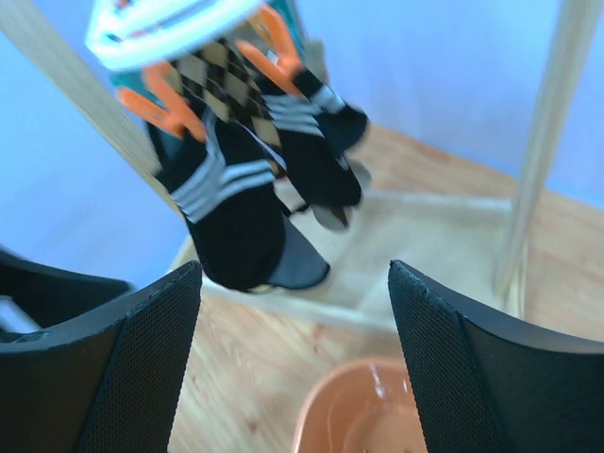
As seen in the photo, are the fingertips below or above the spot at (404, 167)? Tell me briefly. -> The fingertips appear below the spot at (404, 167) in the photo.
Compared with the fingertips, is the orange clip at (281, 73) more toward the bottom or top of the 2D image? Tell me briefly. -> The orange clip at (281, 73) is closer to the top edge than the fingertips.
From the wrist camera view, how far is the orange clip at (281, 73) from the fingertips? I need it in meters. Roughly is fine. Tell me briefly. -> Straight-line range from the fingertips to the orange clip at (281, 73): 0.14 meters.
